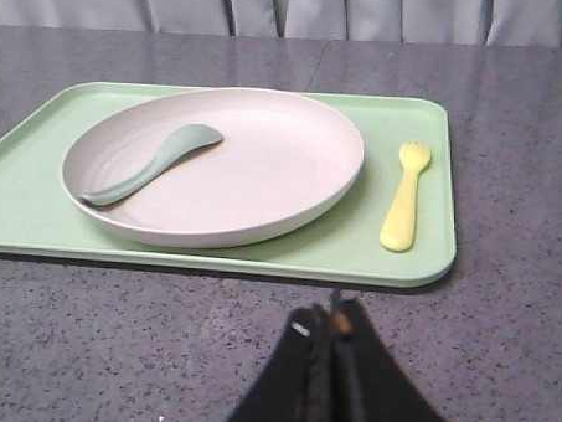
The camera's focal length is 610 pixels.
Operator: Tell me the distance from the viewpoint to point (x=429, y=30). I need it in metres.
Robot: Looks like 0.747 metres.
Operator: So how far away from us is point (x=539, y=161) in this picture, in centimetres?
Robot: Roughly 49.4 centimetres from the viewpoint.
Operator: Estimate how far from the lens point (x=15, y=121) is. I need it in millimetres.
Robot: Its depth is about 605 millimetres.
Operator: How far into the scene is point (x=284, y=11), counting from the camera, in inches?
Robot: 30.9 inches or so.
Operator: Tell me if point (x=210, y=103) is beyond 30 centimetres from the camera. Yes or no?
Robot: Yes.
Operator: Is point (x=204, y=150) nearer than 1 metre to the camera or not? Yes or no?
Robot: Yes.
